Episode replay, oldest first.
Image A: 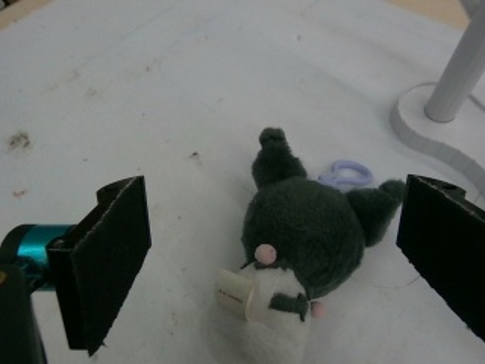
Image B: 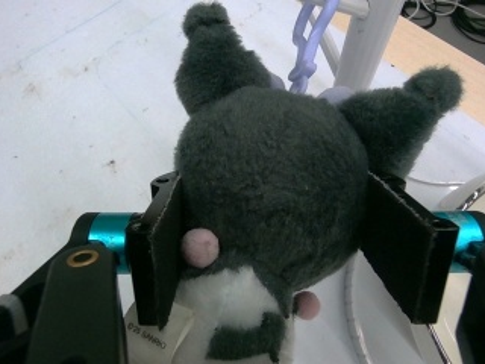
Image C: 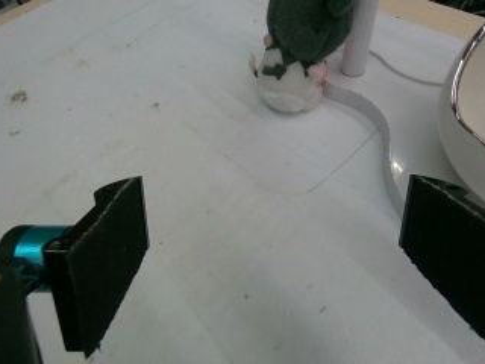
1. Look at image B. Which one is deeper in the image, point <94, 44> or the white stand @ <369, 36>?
point <94, 44>
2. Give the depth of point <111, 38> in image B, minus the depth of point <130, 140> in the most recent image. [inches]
2.2 inches
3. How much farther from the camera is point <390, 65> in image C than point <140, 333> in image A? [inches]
3.6 inches
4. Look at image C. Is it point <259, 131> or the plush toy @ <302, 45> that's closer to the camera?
the plush toy @ <302, 45>
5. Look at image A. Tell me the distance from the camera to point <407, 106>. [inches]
roughly 9.4 inches
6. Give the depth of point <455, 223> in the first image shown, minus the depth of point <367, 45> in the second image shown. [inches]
-3.1 inches
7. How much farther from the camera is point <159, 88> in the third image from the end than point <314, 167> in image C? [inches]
1.8 inches
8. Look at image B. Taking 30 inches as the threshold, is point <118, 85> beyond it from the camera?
no
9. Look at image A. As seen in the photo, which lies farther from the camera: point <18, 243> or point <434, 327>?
point <434, 327>
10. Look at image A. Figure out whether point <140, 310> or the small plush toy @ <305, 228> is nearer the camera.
the small plush toy @ <305, 228>
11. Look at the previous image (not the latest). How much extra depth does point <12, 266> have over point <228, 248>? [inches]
roughly 6.6 inches
